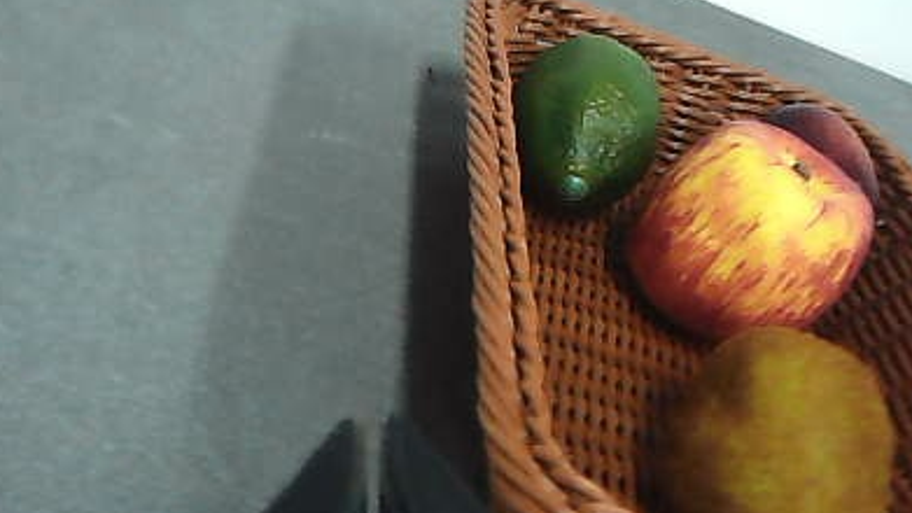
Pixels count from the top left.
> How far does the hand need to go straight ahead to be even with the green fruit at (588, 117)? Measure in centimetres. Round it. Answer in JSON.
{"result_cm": 25}
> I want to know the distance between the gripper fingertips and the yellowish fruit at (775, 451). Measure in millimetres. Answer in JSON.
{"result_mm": 173}
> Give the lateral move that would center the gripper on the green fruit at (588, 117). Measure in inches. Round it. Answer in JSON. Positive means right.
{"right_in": 3}
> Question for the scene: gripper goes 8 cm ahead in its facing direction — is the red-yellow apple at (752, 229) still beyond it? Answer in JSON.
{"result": true}
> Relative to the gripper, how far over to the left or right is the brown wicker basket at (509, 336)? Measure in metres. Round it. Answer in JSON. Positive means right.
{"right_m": 0.03}
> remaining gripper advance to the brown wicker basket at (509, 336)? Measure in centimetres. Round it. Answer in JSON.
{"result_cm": 11}
